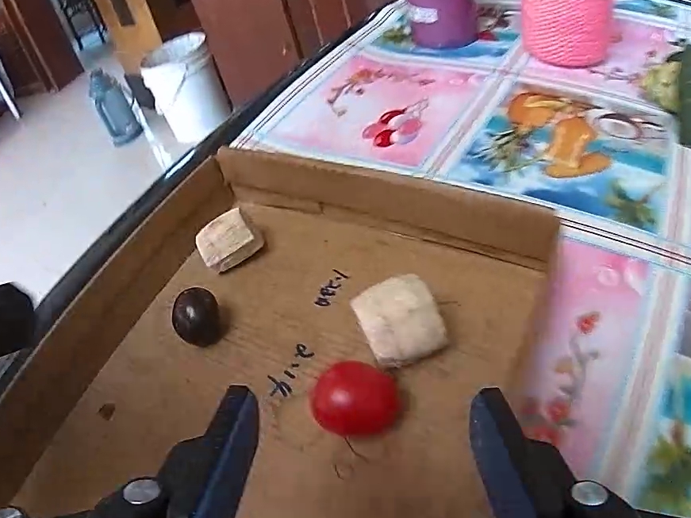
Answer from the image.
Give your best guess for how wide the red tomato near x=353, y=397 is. 0.033 meters.
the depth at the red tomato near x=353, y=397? 0.173 meters.
